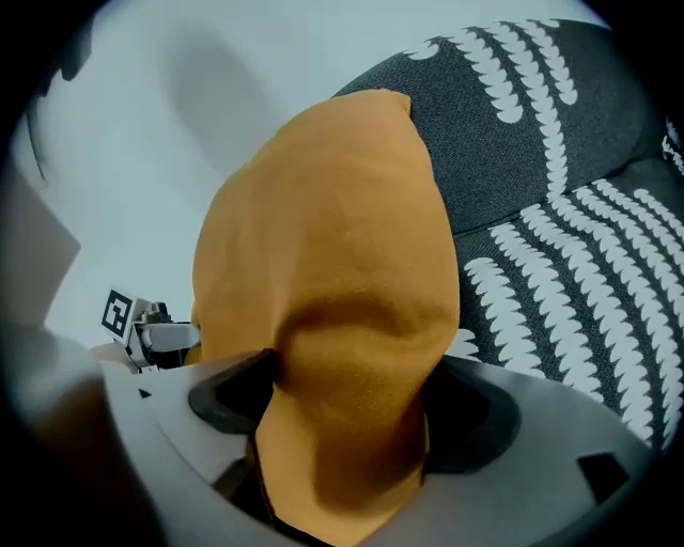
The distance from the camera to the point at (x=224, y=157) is 28 centimeters.
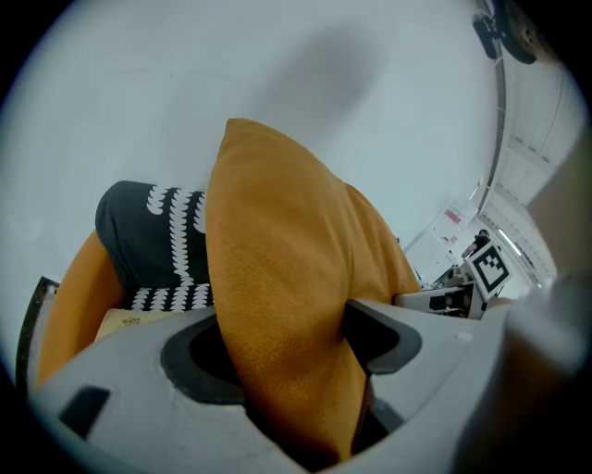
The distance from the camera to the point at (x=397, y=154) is 48 centimeters.
